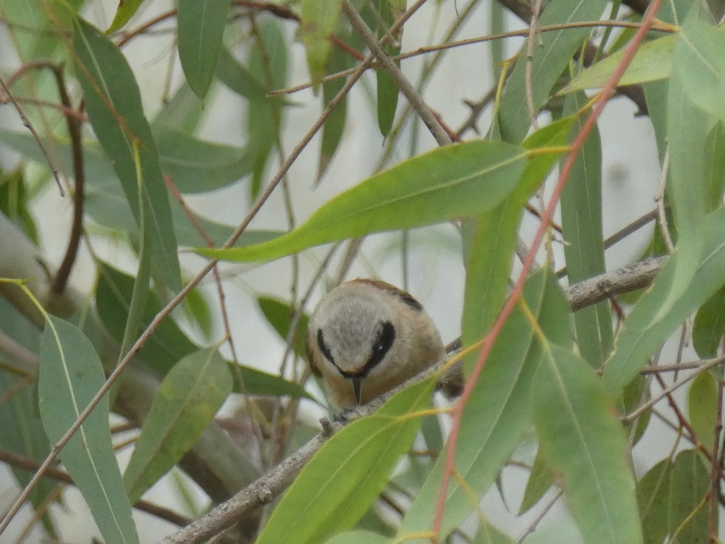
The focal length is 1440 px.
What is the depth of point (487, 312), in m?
0.31
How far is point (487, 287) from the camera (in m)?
0.31
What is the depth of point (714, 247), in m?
0.32
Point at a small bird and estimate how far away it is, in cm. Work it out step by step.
Pixel: (372, 341)
Endpoints: (307, 335), (444, 349)
Size in the image = √((444 − 307)² + (349 − 335)²) = 138 px
Real size ≈ 4.5 cm
Depth = focal length × real size / size in the image = 1440 × 4.5 / 138 = 47.0 cm
